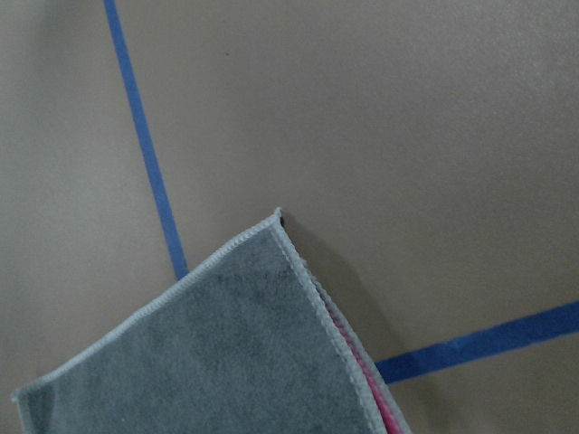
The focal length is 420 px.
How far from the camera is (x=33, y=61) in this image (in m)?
0.338

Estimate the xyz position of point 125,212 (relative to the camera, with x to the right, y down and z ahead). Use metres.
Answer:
(-0.106, -0.002, 0.270)

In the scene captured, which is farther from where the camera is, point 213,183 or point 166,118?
point 166,118

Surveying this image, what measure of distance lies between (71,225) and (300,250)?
184 mm

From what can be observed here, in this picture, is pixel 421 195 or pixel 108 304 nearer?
pixel 421 195

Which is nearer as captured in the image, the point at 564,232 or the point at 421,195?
the point at 564,232

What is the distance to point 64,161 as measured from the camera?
0.306 metres

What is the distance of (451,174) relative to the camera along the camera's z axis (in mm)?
176

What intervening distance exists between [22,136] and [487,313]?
0.356 metres

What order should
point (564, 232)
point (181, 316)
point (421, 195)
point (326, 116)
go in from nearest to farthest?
point (564, 232) → point (421, 195) → point (326, 116) → point (181, 316)

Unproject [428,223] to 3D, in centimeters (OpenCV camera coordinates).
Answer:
(5.9, 0.4, 17.9)

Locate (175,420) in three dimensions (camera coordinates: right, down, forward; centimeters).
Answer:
(-6.3, 11.2, 22.8)

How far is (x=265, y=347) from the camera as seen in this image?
204 millimetres

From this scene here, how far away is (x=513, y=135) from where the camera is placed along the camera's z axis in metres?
0.166

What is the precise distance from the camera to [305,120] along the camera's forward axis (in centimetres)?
21.2

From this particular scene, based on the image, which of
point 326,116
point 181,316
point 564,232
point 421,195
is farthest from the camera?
point 181,316

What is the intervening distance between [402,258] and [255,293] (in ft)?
0.245

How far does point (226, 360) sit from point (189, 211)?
0.284 feet

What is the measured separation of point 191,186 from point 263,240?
2.47 inches

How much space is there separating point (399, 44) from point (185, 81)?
0.428 ft

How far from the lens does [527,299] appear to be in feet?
0.519

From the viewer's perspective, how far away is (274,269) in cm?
20.7

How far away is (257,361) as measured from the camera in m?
0.205
